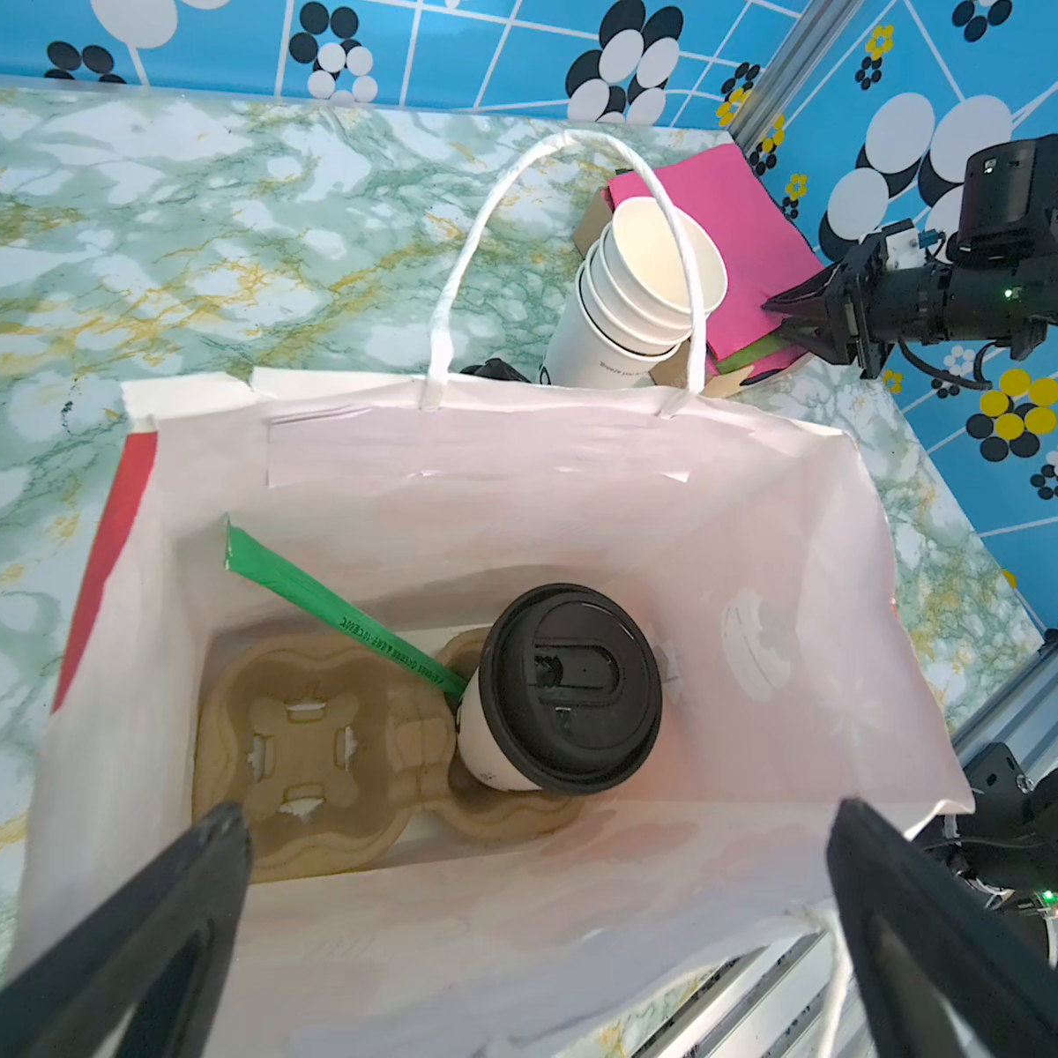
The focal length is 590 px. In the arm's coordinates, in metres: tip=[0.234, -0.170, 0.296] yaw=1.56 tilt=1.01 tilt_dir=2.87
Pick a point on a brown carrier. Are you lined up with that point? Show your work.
Brown carrier: at (313, 741)
Where the gripper would land if lowered vertically: (340, 833)
Offset right in the picture ≈ -0.016 m
Offset up in the picture ≈ 0.043 m
Picture right, in the arm's axes = (cos(yaw), sin(yaw)) = (cos(1.56), sin(1.56)) = (0.011, 1.000)
Picture up, in the arm's axes = (-sin(yaw), cos(yaw)) = (-1.000, 0.011)
Move = offset right × picture right + offset up × picture up = -0.016 × (0.011, 1.000) + 0.043 × (-1.000, 0.011) = (-0.043, -0.016) m
New position = tip + move = (0.234, -0.170) + (-0.043, -0.016) = (0.191, -0.186) m
Distance to move = √((-0.043)² + (-0.016)²) = 0.046 m
Lined up (within 0.02 m)? 0.046 ≥ 0.02, so no
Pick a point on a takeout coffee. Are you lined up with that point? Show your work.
Takeout coffee: at (560, 686)
Where the gripper would land if lowered vertically: (340, 833)
Offset right in the picture ≈ 0.071 m
Offset up in the picture ≈ 0.052 m
Picture right, in the arm's axes = (cos(yaw), sin(yaw)) = (cos(1.56), sin(1.56)) = (0.011, 1.000)
Picture up, in the arm's axes = (-sin(yaw), cos(yaw)) = (-1.000, 0.011)
Move = offset right × picture right + offset up × picture up = 0.071 × (0.011, 1.000) + 0.052 × (-1.000, 0.011) = (-0.051, 0.072) m
New position = tip + move = (0.234, -0.170) + (-0.051, 0.072) = (0.183, -0.098) m
Distance to move = √((-0.051)² + 0.072²) = 0.088 m
Lined up (within 0.02 m)? 0.088 ≥ 0.02, so no
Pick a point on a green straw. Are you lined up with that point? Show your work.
Green straw: at (339, 622)
Where the gripper would land if lowered vertically: (340, 833)
Offset right in the picture ≈ -0.022 m
Offset up in the picture ≈ 0.069 m
Picture right, in the arm's axes = (cos(yaw), sin(yaw)) = (cos(1.56), sin(1.56)) = (0.011, 1.000)
Picture up, in the arm's axes = (-sin(yaw), cos(yaw)) = (-1.000, 0.011)
Move = offset right × picture right + offset up × picture up = -0.022 × (0.011, 1.000) + 0.069 × (-1.000, 0.011) = (-0.069, -0.021) m
New position = tip + move = (0.234, -0.170) + (-0.069, -0.021) = (0.165, -0.191) m
Distance to move = √((-0.069)² + (-0.021)²) = 0.072 m
Lined up (within 0.02 m)? 0.072 ≥ 0.02, so no
